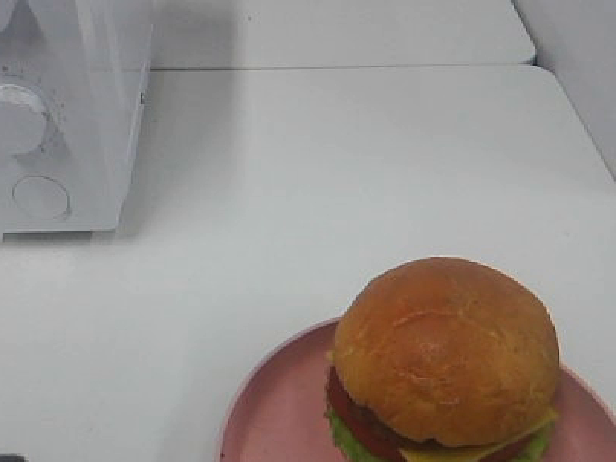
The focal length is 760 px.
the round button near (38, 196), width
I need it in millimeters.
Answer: 33 millimeters
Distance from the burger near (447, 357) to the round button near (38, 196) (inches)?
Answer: 11.2 inches
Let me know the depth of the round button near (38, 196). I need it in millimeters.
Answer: 486 millimeters
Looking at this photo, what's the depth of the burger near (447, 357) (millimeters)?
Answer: 334 millimeters
